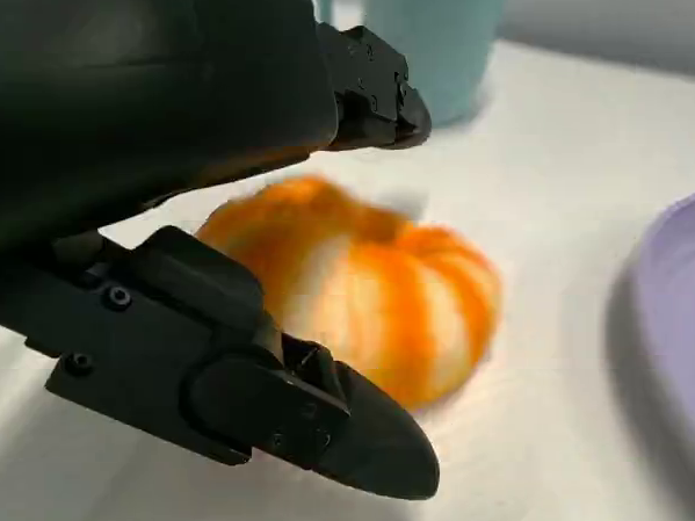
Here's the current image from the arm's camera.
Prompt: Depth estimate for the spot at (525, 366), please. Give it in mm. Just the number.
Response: 170

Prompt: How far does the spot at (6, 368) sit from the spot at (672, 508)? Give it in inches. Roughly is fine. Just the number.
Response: 9

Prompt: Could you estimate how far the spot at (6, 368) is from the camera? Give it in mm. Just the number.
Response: 165

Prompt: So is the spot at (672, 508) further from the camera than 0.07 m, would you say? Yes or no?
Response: Yes.

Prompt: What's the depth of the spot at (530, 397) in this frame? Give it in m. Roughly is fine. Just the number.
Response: 0.16

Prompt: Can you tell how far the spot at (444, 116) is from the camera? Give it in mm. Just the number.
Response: 286

